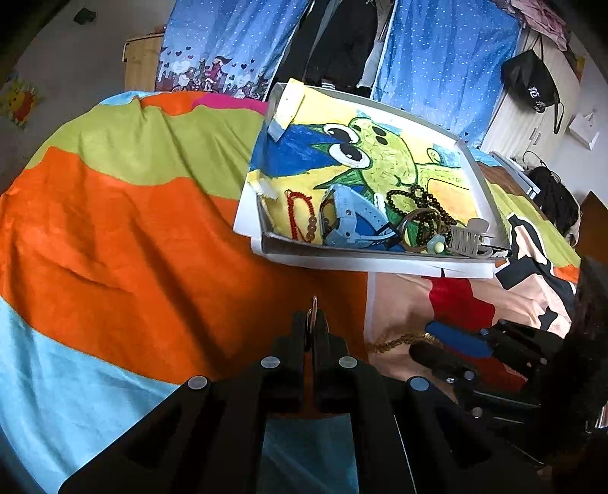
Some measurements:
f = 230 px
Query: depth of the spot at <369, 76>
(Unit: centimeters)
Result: 84.2 cm.
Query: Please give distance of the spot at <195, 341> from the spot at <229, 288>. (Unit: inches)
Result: 1.8 in.
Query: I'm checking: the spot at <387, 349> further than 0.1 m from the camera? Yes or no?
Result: Yes.
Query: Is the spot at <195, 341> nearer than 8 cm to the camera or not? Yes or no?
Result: No.
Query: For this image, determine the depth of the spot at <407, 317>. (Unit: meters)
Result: 0.209 m.
